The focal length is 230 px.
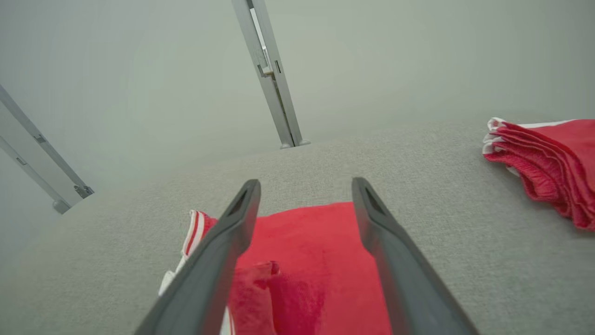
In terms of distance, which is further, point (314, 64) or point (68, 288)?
point (314, 64)

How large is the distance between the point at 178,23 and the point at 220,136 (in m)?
0.350

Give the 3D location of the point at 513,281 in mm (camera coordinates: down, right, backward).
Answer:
(93, 177, -176)

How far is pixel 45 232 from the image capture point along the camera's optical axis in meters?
0.474

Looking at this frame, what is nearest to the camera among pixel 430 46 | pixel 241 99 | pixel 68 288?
pixel 68 288

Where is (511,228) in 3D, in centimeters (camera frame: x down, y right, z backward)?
(5.9, 20.6, -21.1)

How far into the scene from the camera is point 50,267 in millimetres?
352

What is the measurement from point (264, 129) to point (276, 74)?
0.187m

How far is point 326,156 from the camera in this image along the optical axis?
40.2cm

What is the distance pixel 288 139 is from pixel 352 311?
668 millimetres

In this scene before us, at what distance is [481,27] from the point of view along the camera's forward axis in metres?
0.553

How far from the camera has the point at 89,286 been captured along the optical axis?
0.292m

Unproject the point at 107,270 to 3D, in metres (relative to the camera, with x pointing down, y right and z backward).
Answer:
(0.143, -0.258, -0.307)

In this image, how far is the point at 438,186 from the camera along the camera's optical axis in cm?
27.5

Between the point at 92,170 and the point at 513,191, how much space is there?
1.325m

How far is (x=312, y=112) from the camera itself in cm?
73.0

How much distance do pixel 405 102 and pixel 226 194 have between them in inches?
22.93

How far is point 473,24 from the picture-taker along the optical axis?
1.815 feet

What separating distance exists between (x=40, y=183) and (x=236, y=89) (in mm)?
904

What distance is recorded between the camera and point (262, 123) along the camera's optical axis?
76.9cm

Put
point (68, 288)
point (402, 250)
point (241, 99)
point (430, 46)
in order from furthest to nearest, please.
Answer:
1. point (241, 99)
2. point (430, 46)
3. point (68, 288)
4. point (402, 250)

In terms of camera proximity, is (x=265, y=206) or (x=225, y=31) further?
(x=225, y=31)

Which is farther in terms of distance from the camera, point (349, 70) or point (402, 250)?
point (349, 70)
